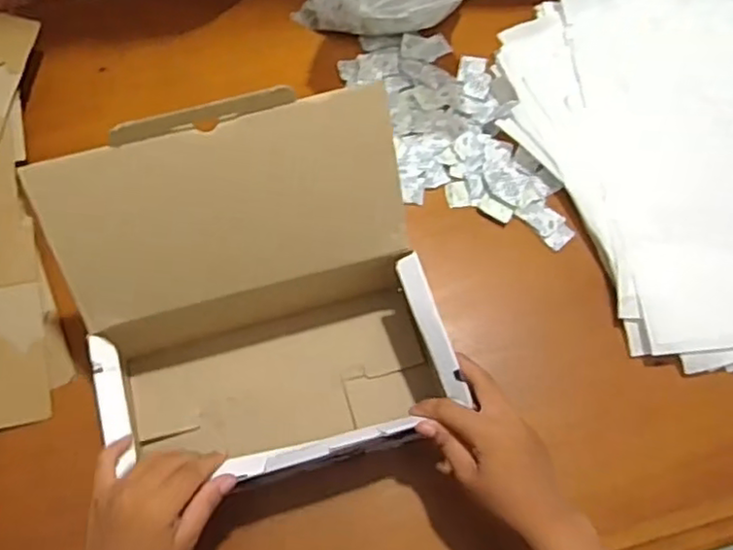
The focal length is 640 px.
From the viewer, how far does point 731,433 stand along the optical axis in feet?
2.007

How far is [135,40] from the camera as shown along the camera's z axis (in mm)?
763

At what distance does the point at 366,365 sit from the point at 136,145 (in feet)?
0.948

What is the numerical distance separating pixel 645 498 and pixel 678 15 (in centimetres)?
50.9

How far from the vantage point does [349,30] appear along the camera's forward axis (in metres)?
0.744

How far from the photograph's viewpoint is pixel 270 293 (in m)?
0.643

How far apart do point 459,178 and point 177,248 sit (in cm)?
32.2

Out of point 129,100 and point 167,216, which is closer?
point 167,216

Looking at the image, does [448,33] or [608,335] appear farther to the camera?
[448,33]

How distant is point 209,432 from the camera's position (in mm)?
581

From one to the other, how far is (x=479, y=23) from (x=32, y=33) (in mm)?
509

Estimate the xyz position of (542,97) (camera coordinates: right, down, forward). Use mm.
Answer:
(185, -188, 696)

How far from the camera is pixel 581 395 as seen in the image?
0.606 metres

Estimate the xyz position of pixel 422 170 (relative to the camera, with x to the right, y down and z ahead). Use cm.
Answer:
(5.9, -11.1, 69.2)

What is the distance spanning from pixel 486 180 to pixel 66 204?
41.5cm

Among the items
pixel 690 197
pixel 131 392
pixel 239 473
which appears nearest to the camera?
pixel 239 473

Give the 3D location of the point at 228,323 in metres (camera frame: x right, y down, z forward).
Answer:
(-0.138, 0.048, 0.636)

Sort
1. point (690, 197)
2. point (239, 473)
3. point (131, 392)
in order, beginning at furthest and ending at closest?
point (690, 197)
point (131, 392)
point (239, 473)

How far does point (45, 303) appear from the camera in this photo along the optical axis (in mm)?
614

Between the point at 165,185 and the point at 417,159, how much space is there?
297mm

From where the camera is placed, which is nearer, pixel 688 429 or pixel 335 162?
pixel 335 162

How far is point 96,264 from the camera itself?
1.604 feet

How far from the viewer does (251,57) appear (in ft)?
2.495
